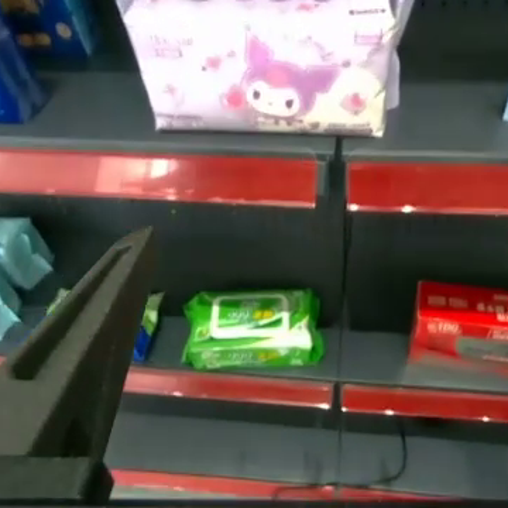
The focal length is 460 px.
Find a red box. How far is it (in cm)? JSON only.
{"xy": [472, 325], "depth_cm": 61.0}
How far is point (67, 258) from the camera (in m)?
0.89
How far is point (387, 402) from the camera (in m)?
0.70
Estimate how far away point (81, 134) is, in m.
0.42
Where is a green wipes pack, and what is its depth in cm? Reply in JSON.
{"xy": [254, 328], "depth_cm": 70.9}
